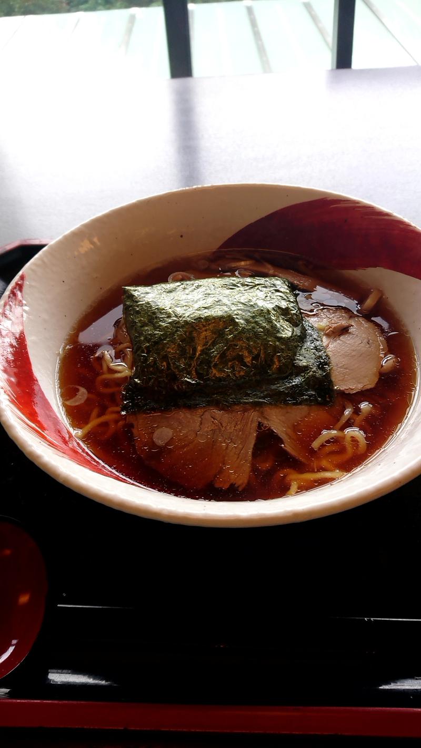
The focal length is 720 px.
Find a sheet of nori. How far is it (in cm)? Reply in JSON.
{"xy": [222, 346], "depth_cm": 33.4}
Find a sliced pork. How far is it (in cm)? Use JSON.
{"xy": [350, 347], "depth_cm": 36.1}
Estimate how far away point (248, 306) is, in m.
0.35
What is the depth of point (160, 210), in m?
0.39
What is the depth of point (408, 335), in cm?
36.2
